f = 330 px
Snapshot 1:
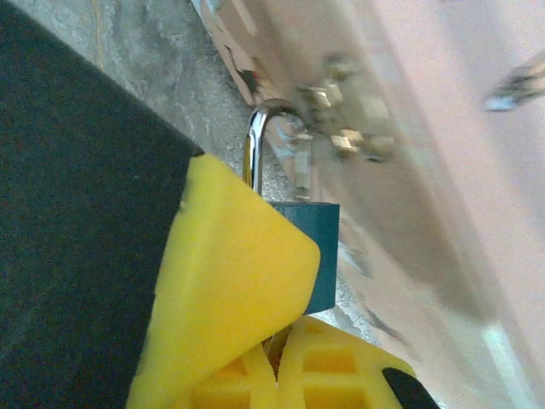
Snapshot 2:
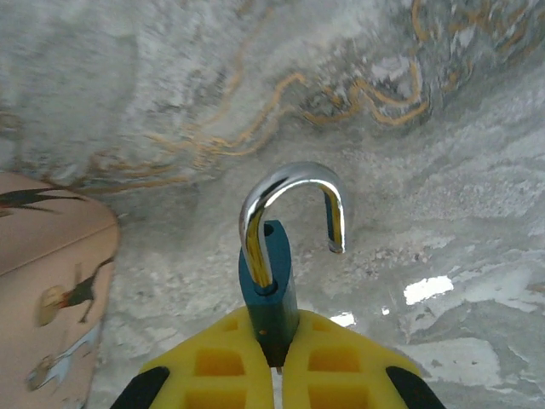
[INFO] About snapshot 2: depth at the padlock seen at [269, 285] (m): 0.07
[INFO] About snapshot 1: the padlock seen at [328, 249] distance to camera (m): 0.08
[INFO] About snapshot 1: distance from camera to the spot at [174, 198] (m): 0.04
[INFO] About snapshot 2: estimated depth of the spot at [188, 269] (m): 0.13
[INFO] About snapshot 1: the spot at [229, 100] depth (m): 0.16
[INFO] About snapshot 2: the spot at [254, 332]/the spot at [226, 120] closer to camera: spot at [254, 332]
